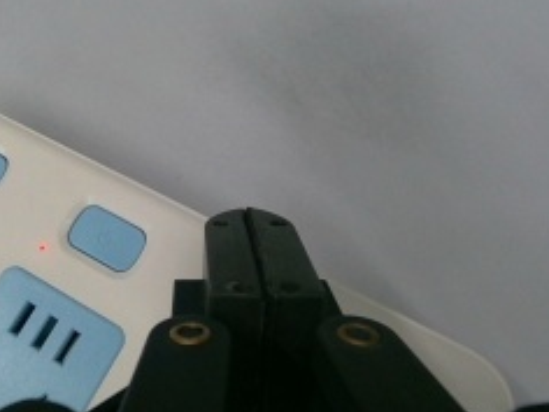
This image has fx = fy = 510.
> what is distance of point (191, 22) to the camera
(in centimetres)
about 17 centimetres
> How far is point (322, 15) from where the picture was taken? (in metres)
about 0.16 metres
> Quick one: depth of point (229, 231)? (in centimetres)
about 10 centimetres
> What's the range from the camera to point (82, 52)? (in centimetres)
about 16 centimetres
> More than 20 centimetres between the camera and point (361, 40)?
no
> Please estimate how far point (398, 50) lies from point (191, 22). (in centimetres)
about 7 centimetres
